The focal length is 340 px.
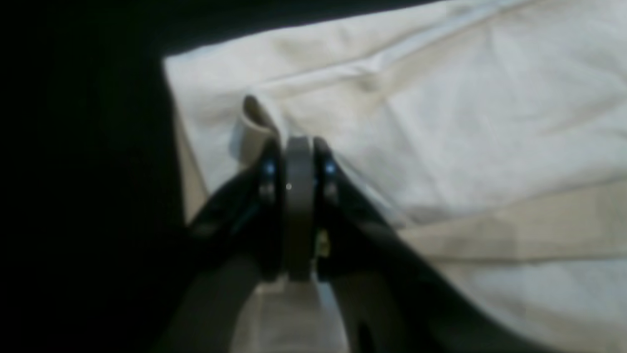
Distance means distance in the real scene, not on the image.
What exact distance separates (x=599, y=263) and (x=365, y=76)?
11.3cm

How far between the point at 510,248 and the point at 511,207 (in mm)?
16

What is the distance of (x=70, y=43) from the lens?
0.451 ft

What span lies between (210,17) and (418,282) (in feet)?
0.423

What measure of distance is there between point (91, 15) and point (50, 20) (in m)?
0.019

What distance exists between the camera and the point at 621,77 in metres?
0.129

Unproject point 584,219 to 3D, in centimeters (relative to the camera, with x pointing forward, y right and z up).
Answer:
(13.1, 10.0, -1.6)

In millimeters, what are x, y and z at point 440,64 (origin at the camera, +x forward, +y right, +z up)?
(132, 48, 43)

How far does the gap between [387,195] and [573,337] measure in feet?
0.300

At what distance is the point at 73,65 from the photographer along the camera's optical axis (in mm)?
138

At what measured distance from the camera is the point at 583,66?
0.426 feet

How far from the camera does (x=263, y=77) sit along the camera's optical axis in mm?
131

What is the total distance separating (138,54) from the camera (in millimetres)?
138

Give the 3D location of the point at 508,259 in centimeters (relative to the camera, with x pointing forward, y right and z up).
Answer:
(13.2, 7.3, -3.1)

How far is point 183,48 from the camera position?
0.138 meters

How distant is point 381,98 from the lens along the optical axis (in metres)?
0.130

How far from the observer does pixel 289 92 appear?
0.421 ft

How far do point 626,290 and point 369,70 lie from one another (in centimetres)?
12.8
